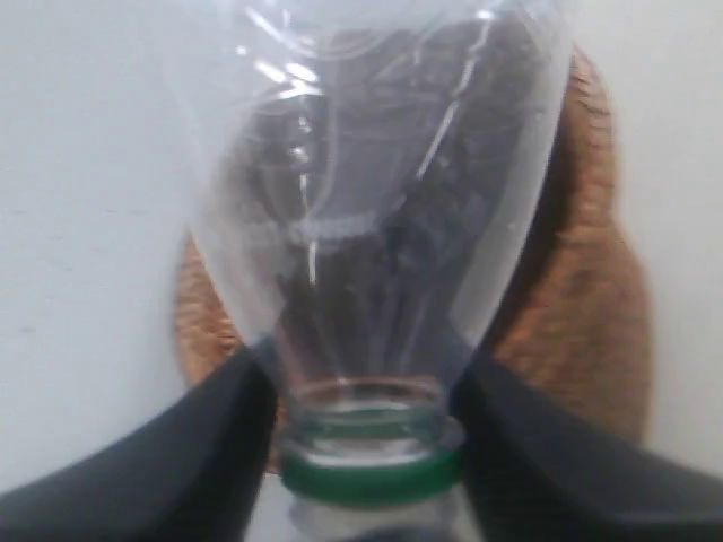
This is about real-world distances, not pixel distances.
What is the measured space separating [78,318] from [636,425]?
1.143 feet

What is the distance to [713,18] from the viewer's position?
456mm

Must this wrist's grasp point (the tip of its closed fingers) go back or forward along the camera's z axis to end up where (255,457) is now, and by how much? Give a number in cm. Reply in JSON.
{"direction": "back", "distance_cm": 1.9}

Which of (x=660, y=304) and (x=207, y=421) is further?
(x=660, y=304)

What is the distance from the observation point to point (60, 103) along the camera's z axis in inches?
12.05

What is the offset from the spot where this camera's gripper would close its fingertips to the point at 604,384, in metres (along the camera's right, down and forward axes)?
(0.123, 0.039, 0.166)

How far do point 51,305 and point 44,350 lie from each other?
0.027 m

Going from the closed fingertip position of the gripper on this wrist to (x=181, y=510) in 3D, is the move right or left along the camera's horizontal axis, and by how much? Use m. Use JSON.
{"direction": "left", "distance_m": 0.022}

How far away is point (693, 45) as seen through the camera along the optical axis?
1.510 ft

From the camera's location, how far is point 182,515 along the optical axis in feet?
0.213

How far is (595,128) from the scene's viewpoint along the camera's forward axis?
21.7 centimetres

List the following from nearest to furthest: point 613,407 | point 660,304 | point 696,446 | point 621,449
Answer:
point 621,449 < point 613,407 < point 696,446 < point 660,304

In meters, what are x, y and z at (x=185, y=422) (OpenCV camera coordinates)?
(-0.025, 0.025, 0.080)

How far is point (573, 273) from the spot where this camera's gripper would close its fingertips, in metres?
0.125

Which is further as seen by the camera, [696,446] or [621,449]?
[696,446]

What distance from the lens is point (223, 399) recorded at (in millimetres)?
88

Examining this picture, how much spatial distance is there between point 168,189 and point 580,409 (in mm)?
267

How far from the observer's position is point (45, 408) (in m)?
0.334

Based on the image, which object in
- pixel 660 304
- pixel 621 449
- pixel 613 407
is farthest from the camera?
pixel 660 304

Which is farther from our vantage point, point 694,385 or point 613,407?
point 694,385

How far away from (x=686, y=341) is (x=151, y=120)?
1.222 ft

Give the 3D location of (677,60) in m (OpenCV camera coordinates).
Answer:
(0.263, -0.154, 0.466)

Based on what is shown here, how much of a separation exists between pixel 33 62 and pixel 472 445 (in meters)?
0.303

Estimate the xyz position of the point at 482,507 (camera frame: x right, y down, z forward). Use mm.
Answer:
(21, 44, 94)

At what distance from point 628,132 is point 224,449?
1.572 ft

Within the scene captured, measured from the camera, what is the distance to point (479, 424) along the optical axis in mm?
91

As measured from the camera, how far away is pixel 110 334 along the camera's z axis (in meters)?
0.349
